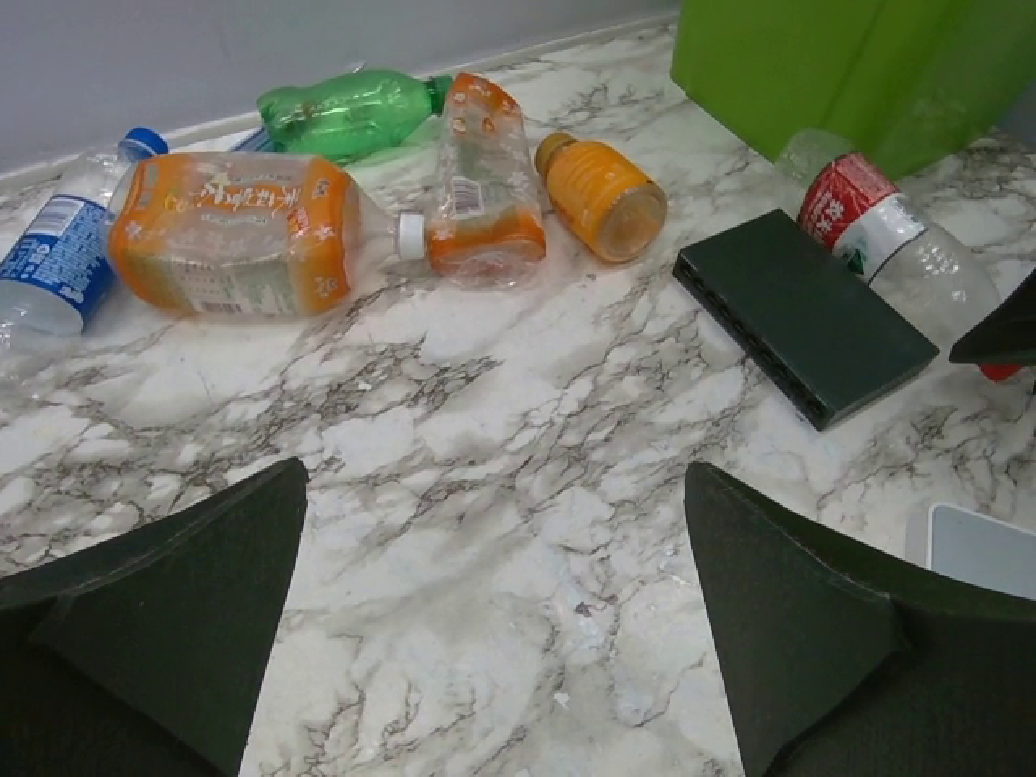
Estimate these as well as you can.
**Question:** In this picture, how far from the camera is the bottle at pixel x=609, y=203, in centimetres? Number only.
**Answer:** 43.6

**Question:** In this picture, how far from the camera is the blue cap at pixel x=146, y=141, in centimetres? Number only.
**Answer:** 47.8

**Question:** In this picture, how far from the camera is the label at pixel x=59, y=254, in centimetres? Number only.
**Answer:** 39.9

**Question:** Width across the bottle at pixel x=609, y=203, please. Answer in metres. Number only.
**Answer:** 0.062

